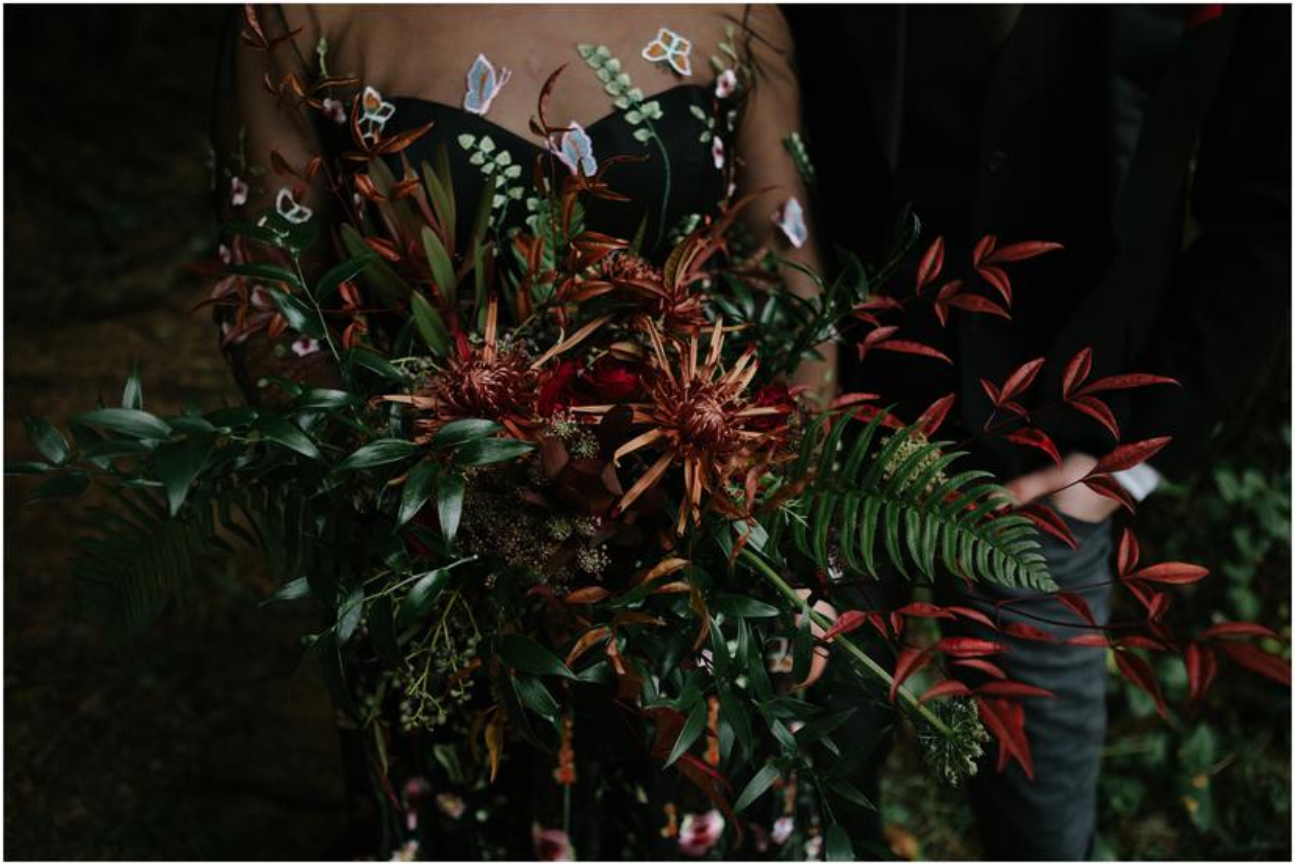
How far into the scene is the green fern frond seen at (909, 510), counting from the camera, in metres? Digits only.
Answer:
0.901
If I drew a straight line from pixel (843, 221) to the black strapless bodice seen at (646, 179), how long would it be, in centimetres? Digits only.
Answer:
26.2
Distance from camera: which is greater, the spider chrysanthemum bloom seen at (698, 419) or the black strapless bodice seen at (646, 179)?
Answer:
black strapless bodice
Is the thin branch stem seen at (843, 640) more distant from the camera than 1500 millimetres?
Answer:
No
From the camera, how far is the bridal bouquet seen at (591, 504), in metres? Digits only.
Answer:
0.923
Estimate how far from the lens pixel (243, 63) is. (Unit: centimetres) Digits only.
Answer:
122.9
